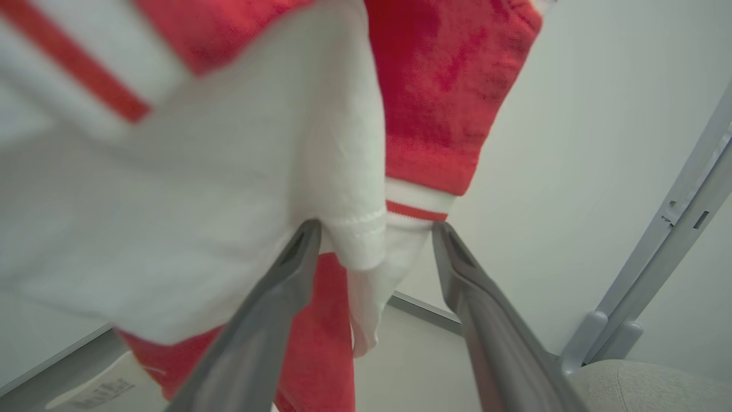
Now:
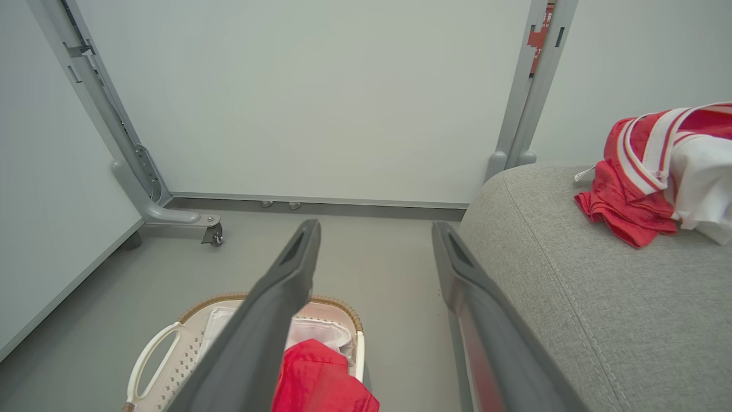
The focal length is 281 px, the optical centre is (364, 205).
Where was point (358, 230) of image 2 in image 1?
[415, 336]
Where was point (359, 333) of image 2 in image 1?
out of view
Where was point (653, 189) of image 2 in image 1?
out of view
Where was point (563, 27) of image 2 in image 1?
[706, 212]
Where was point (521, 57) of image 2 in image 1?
[651, 227]
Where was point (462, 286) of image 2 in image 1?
on the gripper
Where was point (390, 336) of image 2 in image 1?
out of view
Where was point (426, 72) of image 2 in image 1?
[539, 211]
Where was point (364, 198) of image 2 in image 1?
[431, 304]
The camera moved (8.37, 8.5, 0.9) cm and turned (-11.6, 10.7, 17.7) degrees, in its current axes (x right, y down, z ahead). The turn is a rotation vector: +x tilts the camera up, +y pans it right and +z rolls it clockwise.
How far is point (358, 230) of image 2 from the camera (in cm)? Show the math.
Match in image 1: (415, 336)
Lens distortion: small
Without the rotation = (415, 336) rotated by (11.6, -10.7, -17.7) degrees = (387, 259)
Shift in x = 387 - 358 = 29 px
Pixels from centre = 387 - 364 = 23 px
Depth = (focal length * move right - pixels from centre * move ahead) / shift = (281 * 8.37 - 23 * 0.9) / 29 = (2351.97 - 20.7) / 29 = 2331.27 / 29 = 80.4 cm
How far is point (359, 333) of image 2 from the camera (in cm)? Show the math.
Match in image 1: out of view, so can't triangulate
Estimated depth ~ 40.6 cm
